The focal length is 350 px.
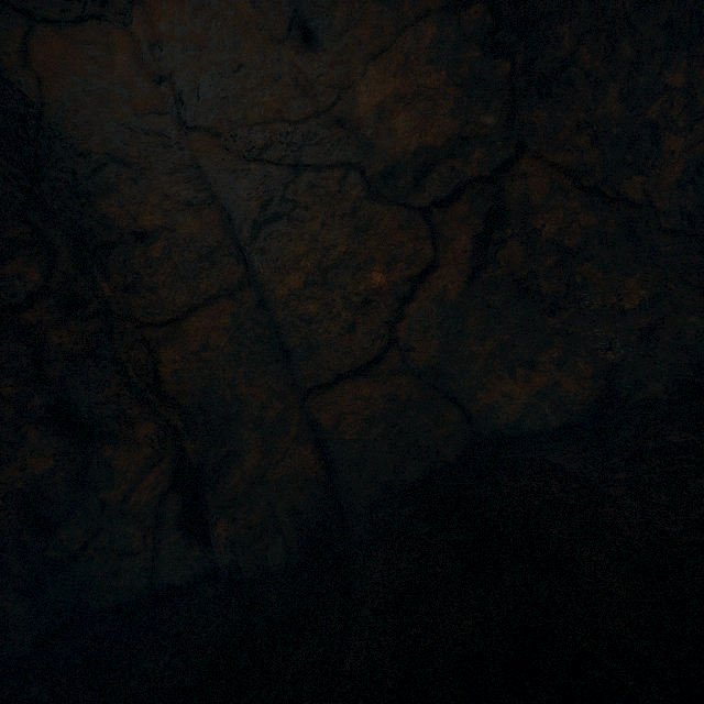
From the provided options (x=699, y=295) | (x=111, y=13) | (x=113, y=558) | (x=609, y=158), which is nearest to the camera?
(x=111, y=13)

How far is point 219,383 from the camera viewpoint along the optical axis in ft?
11.6

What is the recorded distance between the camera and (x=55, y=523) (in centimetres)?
353

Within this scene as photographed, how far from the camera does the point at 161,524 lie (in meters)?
3.50

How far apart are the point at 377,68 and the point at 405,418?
3270 mm

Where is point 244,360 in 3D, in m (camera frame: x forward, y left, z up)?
(3.55, 1.08, -0.08)

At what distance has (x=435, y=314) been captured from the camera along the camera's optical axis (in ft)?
11.7

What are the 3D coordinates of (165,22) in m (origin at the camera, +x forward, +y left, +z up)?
(2.84, 1.50, 2.66)

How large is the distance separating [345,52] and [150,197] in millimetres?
2242

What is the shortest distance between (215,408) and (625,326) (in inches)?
156

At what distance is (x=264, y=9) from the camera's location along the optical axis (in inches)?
114

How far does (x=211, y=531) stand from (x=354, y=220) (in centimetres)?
322

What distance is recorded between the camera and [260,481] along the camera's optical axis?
10.6 ft

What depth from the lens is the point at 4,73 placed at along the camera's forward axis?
9.08 ft

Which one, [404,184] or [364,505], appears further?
[404,184]

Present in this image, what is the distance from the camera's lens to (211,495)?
3.35 m

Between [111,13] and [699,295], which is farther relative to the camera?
[699,295]

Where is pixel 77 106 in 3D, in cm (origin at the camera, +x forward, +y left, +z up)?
(297, 232, 207)

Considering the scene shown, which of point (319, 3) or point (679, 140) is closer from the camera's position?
point (319, 3)

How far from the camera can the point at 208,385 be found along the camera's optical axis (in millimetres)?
3516

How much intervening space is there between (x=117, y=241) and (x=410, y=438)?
335cm

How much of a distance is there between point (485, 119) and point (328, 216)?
186 cm

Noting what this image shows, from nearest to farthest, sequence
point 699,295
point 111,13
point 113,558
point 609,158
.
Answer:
1. point 111,13
2. point 699,295
3. point 113,558
4. point 609,158
